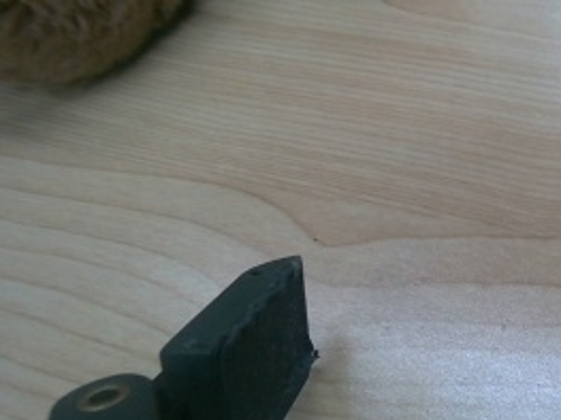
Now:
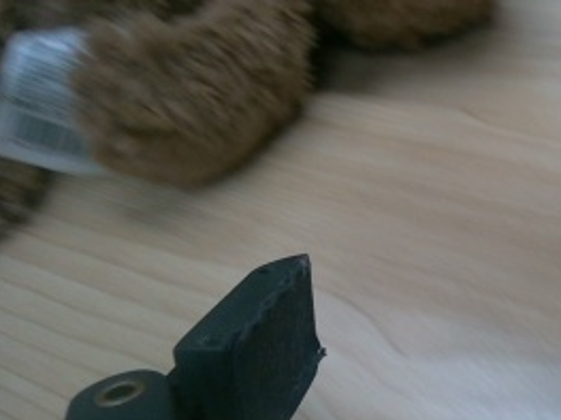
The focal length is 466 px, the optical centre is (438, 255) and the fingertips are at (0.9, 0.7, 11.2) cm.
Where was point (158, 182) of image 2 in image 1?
[22, 85]
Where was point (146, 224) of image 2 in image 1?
[8, 135]
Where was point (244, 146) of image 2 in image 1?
[128, 43]
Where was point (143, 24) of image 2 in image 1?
out of view
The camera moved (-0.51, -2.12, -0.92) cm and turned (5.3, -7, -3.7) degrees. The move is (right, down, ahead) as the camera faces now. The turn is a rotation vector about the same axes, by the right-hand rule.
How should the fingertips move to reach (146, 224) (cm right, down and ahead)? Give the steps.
In image 1: (8, 135)
Lens distortion: small
Corrected for the turn = (8, 135) rotated by (-5.3, 7, 3.7) degrees = (116, 166)
Disparity in y = 166 − 224 = -58 px
Pixels from centre = 166 − 255 = -89 px
Depth = (focal length × move down − pixels from centre × move ahead) ÷ disparity = (466 × (-2.12) − (-89) × (-0.92)) ÷ (-58) = (-987.92 − 81.88) ÷ (-58) = -1069.8 ÷ (-58) = 18.4 cm
Right of the camera ≈ -11.7 cm
Down from the camera ≈ -1.2 cm
From the fingertips = (right, down, depth) − fingertips = (-11.7, -1.2, 18.4) − (0.9, 0.7, 11.2) = (-12.6, -1.9, 7.2) cm
Between the fingers? no
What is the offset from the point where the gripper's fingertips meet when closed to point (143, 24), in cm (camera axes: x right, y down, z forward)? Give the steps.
In image 1: out of view, so can't triangulate
Estimated depth ≈ 15.6 cm
Right of the camera = (x − centre x) × depth ÷ focal length = (143 − 438) × 15.6 ÷ 466 = -9.9 cm
Down from the camera = (y − centre y) × depth ÷ focal length = (24 − 255) × 15.6 ÷ 466 = -7.7 cm
From the fingertips = (right, down, depth) − fingertips = (-9.9, -7.7, 15.6) − (0.9, 0.7, 11.2) = (-10.8, -8.4, 4.4) cm
Between the fingers? no
